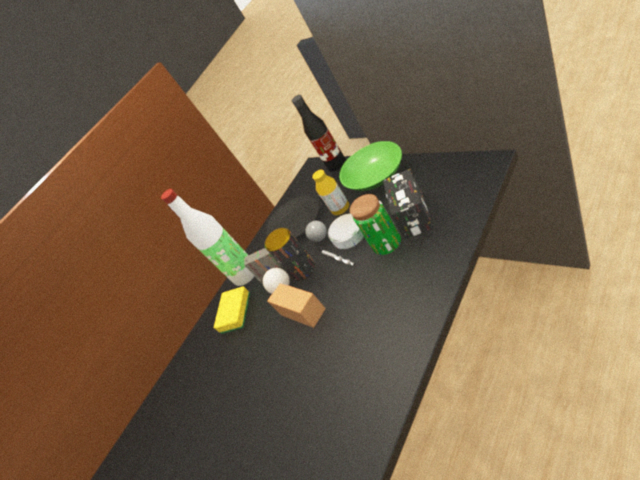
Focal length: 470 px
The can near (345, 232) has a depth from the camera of 1.07 metres.
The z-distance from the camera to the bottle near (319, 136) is 1.23 metres.
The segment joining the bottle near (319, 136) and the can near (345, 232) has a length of 0.31 metres.
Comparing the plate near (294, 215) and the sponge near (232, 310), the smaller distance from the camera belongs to the sponge.
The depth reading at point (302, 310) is 0.94 metres.
